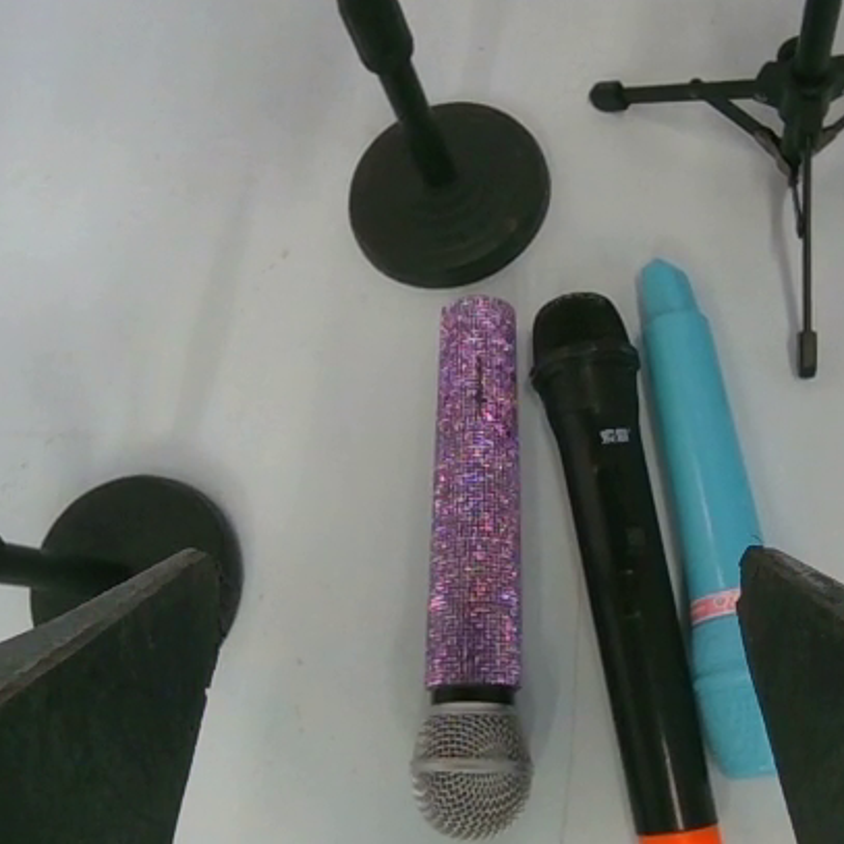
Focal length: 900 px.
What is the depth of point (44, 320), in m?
0.520
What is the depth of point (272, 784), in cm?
40.6
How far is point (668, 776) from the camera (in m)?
0.346
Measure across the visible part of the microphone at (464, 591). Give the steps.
True size ≈ 23.7 cm
Opposite edges: (454, 304), (474, 838)
Size in the image = sqrt((474 - 454)^2 + (838 - 304)^2) = 534 px
